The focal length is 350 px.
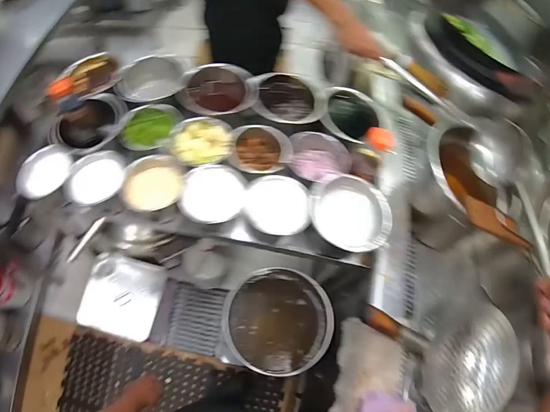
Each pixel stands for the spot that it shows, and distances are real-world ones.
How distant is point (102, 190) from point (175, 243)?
0.373 meters

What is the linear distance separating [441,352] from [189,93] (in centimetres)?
76.1

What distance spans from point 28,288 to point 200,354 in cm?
68.1

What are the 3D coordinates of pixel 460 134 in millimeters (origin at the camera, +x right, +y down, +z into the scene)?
(384, -157, 628)

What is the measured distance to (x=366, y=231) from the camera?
63.8 cm

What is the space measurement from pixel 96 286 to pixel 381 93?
100.1 centimetres

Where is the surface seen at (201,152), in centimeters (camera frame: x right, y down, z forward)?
(-14.4, -10.9, 68.4)

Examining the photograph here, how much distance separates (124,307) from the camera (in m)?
0.937

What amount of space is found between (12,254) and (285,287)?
2.816 feet

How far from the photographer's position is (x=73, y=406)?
0.986 m

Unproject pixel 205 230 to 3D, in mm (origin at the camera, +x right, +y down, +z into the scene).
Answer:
(-147, 53, 725)

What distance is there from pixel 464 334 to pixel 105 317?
38.13 inches

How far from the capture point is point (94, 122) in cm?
64.3

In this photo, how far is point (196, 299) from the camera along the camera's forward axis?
1303 mm

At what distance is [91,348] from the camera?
3.582ft

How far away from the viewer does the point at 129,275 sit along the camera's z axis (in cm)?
98.6

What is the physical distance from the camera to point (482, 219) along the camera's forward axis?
417mm

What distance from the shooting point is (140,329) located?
90.4 centimetres
